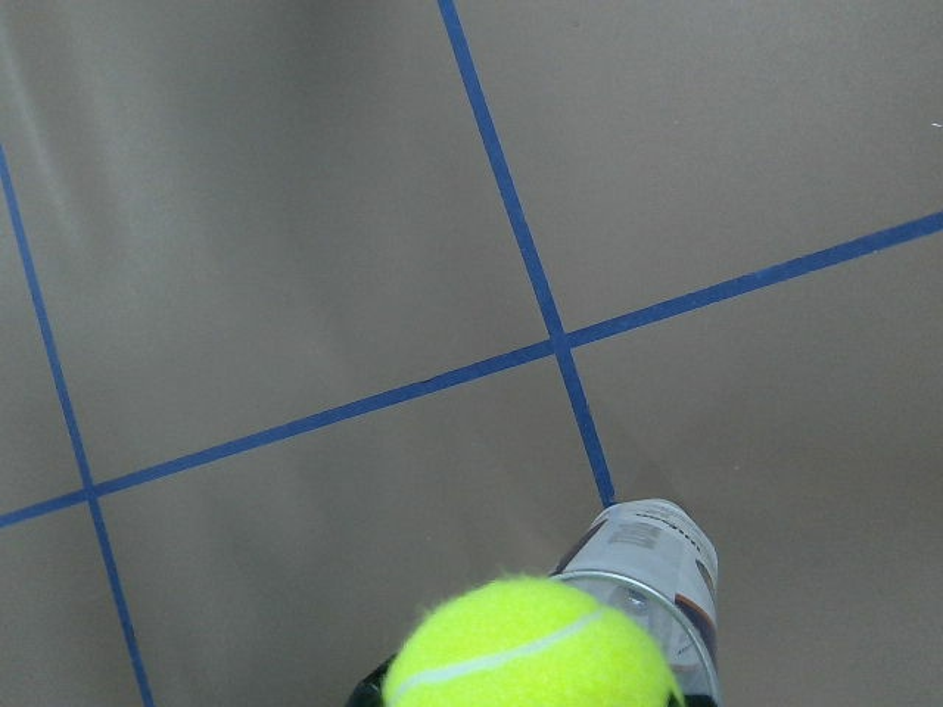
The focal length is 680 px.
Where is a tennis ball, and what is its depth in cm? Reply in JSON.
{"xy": [522, 641], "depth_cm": 14.2}
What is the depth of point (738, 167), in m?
0.400
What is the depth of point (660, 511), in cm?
38.8
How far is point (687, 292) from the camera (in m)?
0.411
